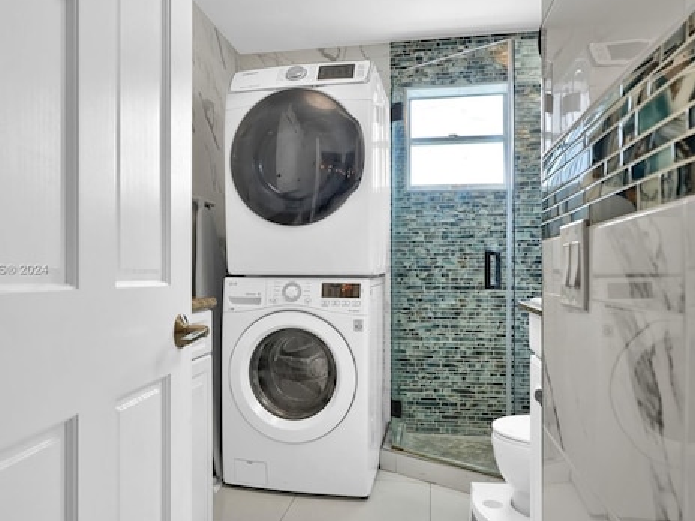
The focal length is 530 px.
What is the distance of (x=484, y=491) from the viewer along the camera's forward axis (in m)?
2.06

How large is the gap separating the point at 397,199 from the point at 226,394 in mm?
1330

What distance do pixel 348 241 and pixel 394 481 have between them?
47.2 inches

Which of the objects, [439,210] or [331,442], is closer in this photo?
[331,442]

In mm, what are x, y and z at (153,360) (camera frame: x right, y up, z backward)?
(-340, -175, -926)

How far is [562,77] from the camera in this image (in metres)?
0.69

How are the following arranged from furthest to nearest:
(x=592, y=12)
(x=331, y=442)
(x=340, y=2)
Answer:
(x=340, y=2) → (x=331, y=442) → (x=592, y=12)

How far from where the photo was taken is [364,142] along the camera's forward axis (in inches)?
97.7

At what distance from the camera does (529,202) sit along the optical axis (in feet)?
8.52

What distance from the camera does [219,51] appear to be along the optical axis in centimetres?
316

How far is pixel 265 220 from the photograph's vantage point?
8.26ft

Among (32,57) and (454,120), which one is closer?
(32,57)

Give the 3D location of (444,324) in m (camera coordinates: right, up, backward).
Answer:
(0.51, -0.34, -2.84)

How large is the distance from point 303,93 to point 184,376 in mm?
1761

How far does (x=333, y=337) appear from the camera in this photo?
2.35m

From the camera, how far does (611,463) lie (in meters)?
0.49

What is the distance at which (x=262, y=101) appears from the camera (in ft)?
8.31

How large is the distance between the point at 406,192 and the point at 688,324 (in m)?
2.56

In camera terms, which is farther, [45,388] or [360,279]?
[360,279]

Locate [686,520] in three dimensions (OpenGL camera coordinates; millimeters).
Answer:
(222, -170, -351)

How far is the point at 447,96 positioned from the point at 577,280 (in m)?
2.46

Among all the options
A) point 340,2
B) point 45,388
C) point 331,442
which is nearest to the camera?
point 45,388

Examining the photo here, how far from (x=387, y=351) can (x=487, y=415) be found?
2.03 ft
